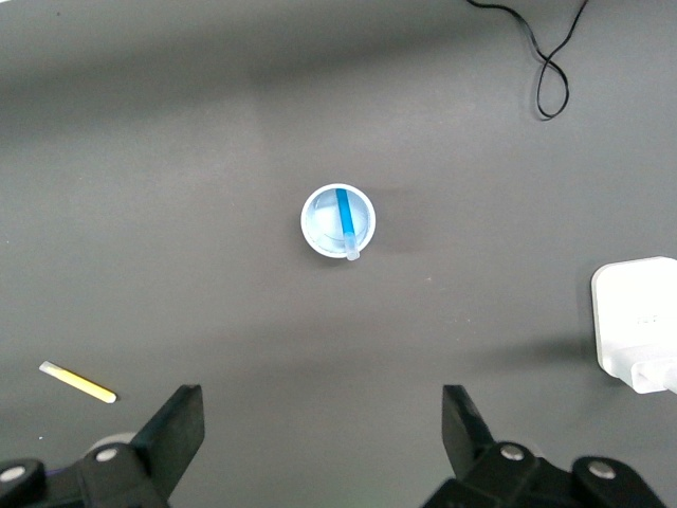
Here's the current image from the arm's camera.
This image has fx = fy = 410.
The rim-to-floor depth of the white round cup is 3.4 in.
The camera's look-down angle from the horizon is 79°.
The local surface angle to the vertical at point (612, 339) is 86°.
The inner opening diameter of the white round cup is 3.2 in.
